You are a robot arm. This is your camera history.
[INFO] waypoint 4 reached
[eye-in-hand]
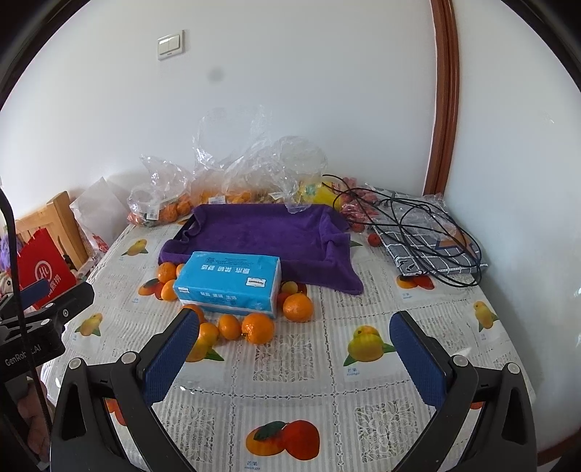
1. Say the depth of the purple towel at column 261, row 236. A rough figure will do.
19 inches
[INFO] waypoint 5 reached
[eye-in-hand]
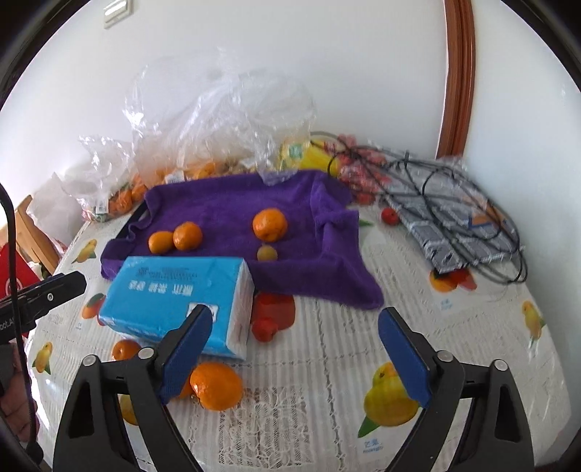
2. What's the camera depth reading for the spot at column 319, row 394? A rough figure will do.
6 inches
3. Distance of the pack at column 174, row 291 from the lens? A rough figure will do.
7 inches
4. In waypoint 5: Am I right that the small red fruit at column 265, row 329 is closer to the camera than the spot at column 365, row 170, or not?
Yes
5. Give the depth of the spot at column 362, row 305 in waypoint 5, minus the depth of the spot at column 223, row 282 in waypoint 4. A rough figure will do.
-3 inches
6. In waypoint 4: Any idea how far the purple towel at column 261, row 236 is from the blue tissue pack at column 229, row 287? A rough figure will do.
8 inches
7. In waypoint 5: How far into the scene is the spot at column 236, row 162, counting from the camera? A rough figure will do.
16 inches
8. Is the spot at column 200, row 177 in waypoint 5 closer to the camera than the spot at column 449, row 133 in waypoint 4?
Yes
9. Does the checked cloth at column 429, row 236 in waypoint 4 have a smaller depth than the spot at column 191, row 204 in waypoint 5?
No
